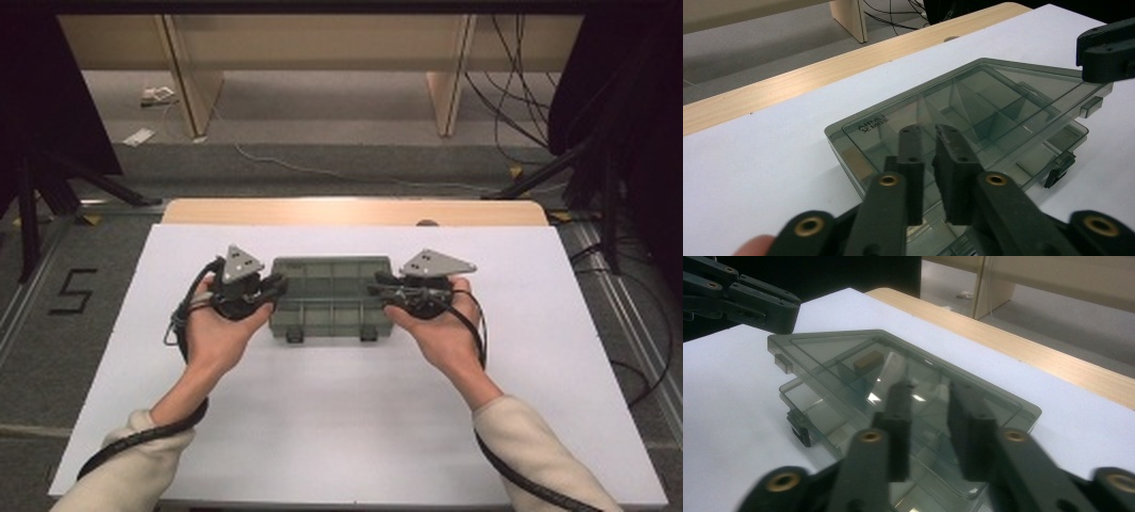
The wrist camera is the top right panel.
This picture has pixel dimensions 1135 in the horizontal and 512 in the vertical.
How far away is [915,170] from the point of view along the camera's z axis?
0.249ft

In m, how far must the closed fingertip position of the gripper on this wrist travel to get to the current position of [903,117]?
0.12

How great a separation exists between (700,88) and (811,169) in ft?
5.42

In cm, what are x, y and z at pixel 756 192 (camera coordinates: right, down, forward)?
(-14.2, 6.0, 21.4)

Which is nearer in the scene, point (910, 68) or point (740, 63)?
point (910, 68)

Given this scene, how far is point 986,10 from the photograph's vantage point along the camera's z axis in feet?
1.74

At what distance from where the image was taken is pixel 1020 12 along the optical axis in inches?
20.75

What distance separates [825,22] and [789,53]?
0.52m

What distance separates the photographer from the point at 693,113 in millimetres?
315

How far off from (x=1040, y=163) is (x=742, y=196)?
0.27m

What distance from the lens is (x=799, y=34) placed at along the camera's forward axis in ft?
6.06

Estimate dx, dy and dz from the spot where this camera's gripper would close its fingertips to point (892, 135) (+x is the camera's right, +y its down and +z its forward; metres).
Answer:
(-0.025, 0.000, 0.101)

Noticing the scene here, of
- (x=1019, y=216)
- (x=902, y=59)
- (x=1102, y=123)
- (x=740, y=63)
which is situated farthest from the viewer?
(x=740, y=63)

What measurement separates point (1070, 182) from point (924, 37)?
34.5 centimetres

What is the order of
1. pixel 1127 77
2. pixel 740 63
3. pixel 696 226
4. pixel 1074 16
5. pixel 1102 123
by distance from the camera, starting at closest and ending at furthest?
1. pixel 1127 77
2. pixel 696 226
3. pixel 1102 123
4. pixel 1074 16
5. pixel 740 63

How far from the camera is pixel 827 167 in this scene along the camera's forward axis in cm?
23.1

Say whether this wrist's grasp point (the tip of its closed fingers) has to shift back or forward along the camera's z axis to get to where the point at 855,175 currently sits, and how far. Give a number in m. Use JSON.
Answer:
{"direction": "forward", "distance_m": 0.064}

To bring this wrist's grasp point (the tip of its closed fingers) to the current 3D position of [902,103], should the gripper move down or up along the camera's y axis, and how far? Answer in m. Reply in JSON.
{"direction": "up", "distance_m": 0.032}

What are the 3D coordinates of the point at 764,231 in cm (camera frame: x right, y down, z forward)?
(-11.9, 8.6, 19.1)

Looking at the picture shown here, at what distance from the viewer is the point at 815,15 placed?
6.830ft

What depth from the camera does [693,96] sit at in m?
1.33

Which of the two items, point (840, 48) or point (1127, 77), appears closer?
point (1127, 77)

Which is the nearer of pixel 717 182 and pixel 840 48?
pixel 717 182

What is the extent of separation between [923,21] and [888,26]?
12.18 inches

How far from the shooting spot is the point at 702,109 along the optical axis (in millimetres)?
320

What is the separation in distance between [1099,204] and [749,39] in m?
2.27

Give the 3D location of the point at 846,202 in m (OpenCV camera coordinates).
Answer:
(-0.055, 0.067, 0.207)
